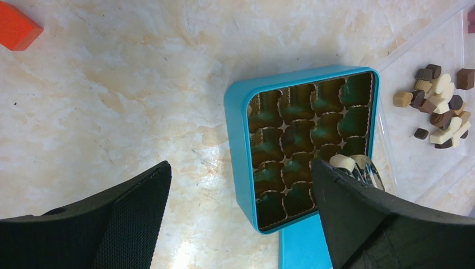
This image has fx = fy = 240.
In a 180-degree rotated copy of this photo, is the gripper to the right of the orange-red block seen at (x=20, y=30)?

No.

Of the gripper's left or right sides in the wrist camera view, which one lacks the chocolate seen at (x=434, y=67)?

Left.

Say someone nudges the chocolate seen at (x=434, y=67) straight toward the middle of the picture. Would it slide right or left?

Left.

